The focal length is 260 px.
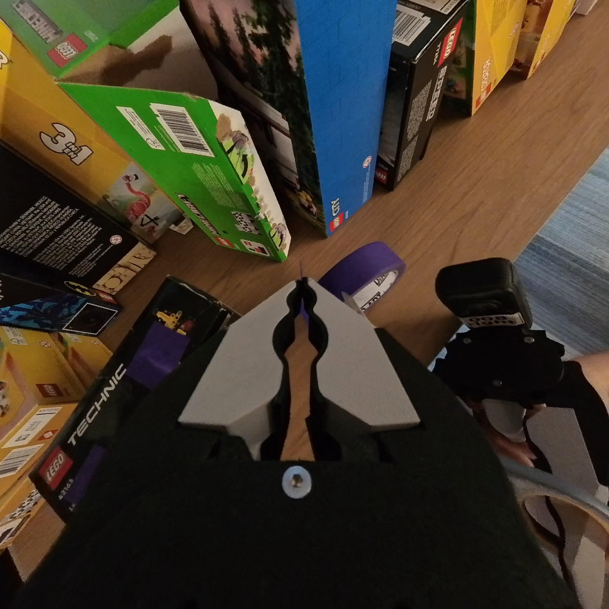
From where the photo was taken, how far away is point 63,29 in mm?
153

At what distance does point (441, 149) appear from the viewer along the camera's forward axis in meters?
0.310

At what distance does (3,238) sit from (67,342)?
0.106 meters

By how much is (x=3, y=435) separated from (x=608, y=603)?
378mm

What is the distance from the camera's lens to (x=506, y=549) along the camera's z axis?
44mm

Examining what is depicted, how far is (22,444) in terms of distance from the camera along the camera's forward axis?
204 millimetres

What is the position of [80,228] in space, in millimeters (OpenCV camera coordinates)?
(-215, -72, 245)

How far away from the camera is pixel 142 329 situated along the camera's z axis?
0.460ft

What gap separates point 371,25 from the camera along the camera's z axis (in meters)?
0.145

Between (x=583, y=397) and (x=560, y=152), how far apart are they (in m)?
0.282

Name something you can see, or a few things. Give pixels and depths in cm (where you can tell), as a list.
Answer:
- purple tape roll (359,270): 17.5 cm
- black box (108,389): 13.3 cm
- pale blade (355,307)
- wooden table (461,184): 29.3 cm

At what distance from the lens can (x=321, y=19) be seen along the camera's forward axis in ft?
0.407

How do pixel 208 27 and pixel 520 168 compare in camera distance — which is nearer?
pixel 208 27

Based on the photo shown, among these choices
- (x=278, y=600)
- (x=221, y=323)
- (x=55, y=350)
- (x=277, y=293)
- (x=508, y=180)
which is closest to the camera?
(x=278, y=600)

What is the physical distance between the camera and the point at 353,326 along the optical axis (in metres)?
0.097

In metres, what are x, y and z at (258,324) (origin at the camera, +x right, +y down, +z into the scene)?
(-0.018, 0.008, 0.099)

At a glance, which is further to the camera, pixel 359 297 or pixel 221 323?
pixel 359 297

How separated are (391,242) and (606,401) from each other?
210mm
